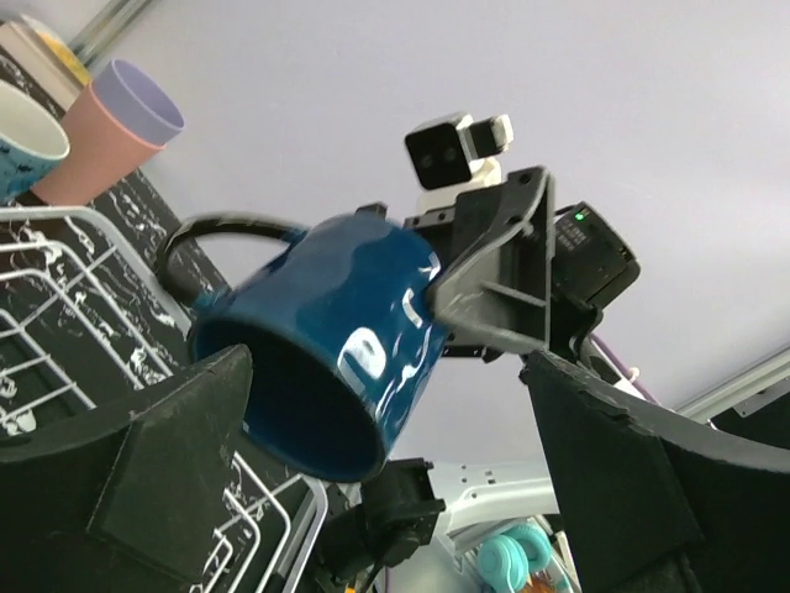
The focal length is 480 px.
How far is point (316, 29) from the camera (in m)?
0.72
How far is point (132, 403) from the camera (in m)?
0.10
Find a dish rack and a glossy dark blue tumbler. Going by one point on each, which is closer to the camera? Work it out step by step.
Dish rack: pixel (78, 305), depth ≈ 45.6 cm
Glossy dark blue tumbler: pixel (341, 334), depth ≈ 15.5 cm
Compare the depths: 15.5 < 45.6
Answer: glossy dark blue tumbler
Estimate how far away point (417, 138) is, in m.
0.31
